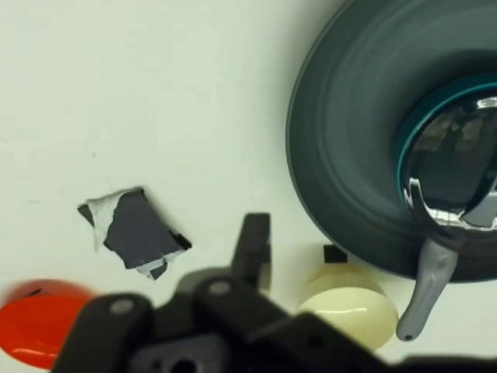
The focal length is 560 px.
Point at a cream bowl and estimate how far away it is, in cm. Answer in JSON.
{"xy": [355, 312], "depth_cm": 42.5}
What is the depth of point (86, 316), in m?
0.106
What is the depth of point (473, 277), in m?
0.400
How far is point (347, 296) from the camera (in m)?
0.417
